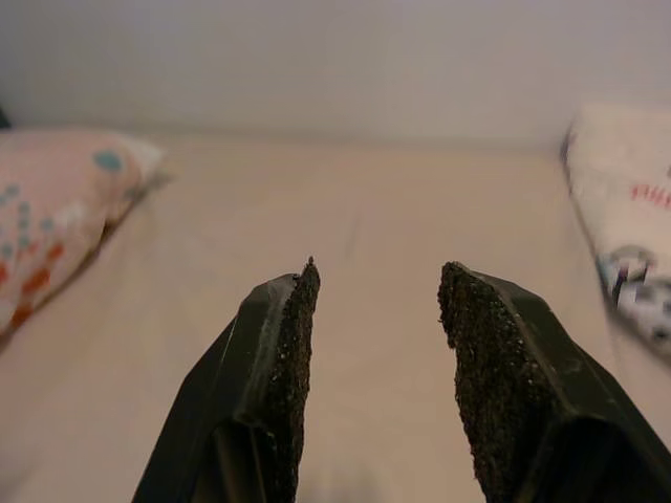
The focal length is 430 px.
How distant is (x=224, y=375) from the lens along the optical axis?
0.212 ft

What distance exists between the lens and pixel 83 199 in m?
0.62

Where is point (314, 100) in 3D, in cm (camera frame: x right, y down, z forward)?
(-4.3, -30.4, 87.5)

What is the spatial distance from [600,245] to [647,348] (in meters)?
0.16

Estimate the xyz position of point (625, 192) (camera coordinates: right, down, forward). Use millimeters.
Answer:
(443, -85, 644)

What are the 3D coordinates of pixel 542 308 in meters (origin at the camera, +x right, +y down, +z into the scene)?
(0.037, 0.011, 0.075)

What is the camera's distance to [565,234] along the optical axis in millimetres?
633

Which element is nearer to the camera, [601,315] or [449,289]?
[449,289]

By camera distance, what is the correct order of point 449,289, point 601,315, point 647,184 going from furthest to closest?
point 647,184
point 601,315
point 449,289

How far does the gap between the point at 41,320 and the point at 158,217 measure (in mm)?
246

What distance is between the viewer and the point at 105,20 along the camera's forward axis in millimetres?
848

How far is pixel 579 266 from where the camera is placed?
574 mm

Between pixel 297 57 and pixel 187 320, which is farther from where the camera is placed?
pixel 297 57

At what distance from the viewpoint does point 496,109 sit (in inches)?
32.61

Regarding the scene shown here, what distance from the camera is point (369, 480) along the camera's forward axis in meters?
0.38

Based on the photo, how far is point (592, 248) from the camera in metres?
0.59

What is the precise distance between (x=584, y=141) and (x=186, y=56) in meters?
0.79

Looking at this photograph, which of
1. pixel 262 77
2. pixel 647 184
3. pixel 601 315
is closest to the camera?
pixel 601 315

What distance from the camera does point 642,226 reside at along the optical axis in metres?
0.56

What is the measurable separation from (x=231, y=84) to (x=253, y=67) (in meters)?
0.06

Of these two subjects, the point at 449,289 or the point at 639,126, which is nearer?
the point at 449,289

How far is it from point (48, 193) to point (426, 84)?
2.174 feet
